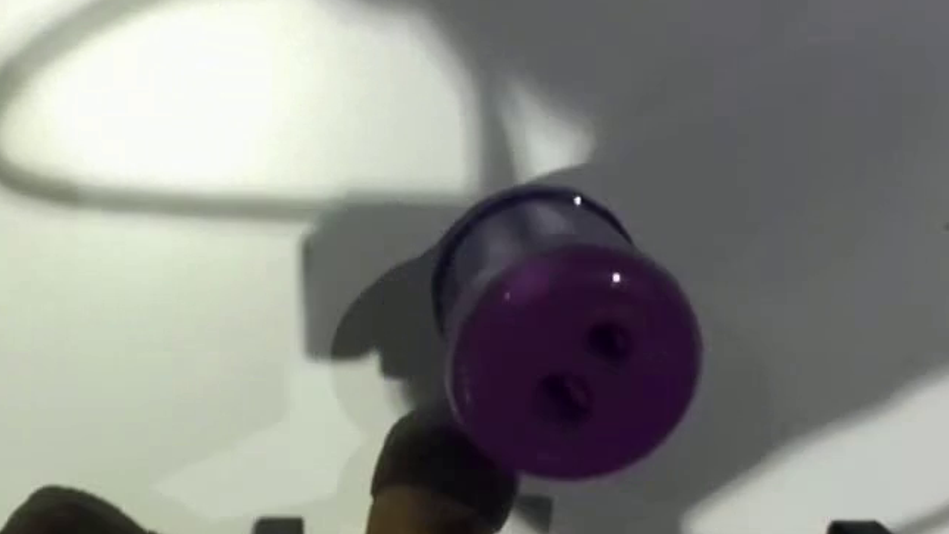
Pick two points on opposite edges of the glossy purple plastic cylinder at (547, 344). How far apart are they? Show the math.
True size ≈ 4.2 cm
Edge pixels: (462, 425), (644, 253)
Apparent size = √((644 − 462)² + (425 − 253)²) = 250 px
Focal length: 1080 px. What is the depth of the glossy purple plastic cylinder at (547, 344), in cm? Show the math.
Depth = focal length × true size / apparent size = 1080 × 4.2 / 250 = 18.1 cm
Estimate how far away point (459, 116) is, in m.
0.23
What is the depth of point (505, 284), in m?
0.18
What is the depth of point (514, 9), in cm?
21.7
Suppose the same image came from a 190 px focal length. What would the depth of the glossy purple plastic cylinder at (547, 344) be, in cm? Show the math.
Depth = focal length × true size / apparent size = 190 × 4.2 / 250 = 3.2 cm
